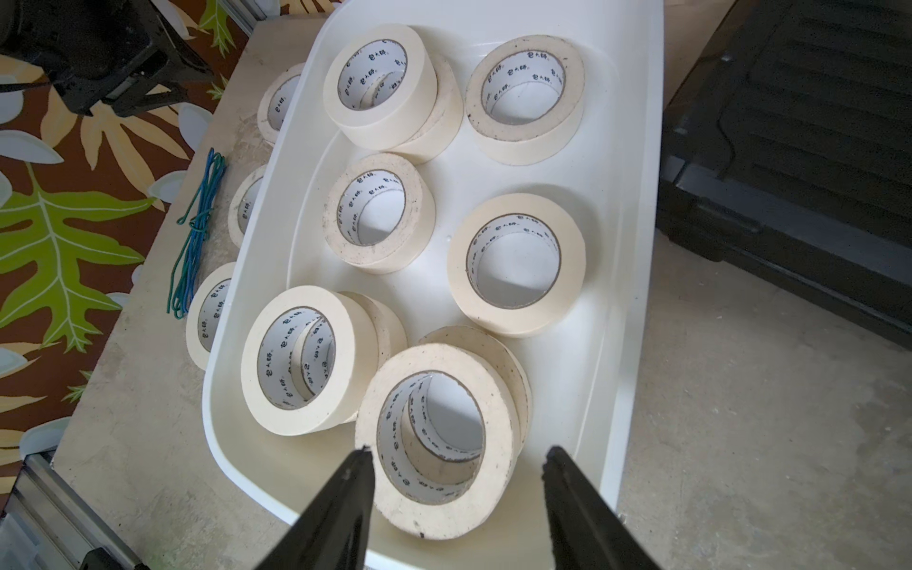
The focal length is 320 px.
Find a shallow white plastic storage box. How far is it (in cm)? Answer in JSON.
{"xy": [581, 361], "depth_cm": 26.5}
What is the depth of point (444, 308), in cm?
32.0
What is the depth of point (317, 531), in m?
0.065
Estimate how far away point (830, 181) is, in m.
0.187
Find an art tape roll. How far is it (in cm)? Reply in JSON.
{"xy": [524, 129], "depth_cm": 29.8}
